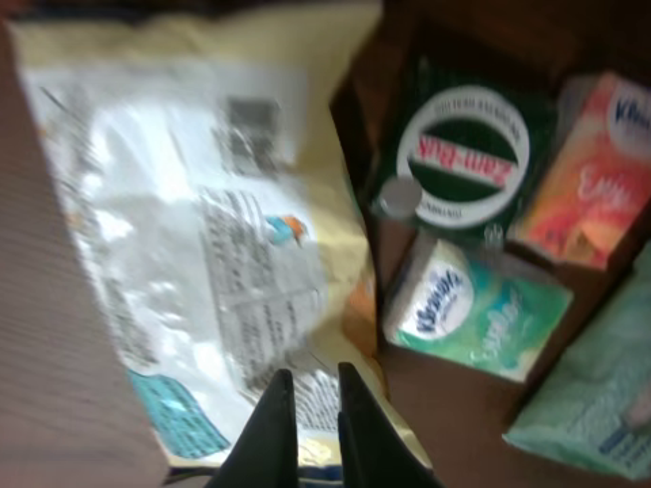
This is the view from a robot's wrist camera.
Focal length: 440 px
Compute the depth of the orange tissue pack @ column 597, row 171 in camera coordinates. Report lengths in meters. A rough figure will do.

Around 0.18m.

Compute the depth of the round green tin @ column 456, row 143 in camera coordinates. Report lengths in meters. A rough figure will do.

Around 0.18m.

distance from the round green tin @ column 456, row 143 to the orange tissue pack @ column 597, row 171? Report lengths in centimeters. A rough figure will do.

It comes to 6cm.

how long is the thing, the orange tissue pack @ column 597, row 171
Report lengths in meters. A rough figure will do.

0.08m.

